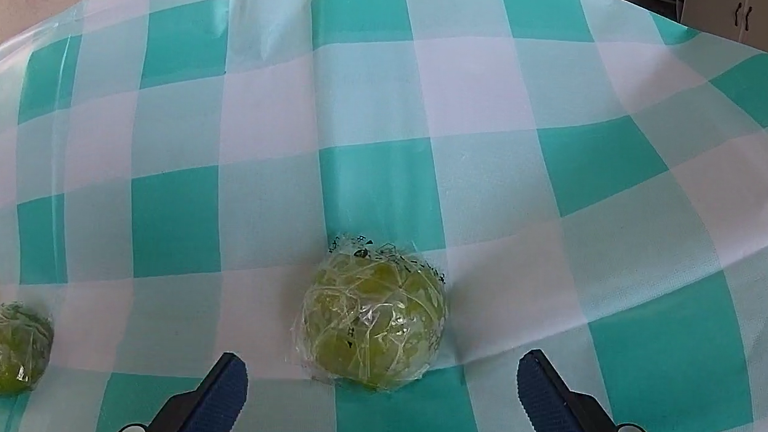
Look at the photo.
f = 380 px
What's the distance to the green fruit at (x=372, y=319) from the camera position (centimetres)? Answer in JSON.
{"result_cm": 13.9}
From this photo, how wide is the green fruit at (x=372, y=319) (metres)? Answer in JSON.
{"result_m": 0.057}
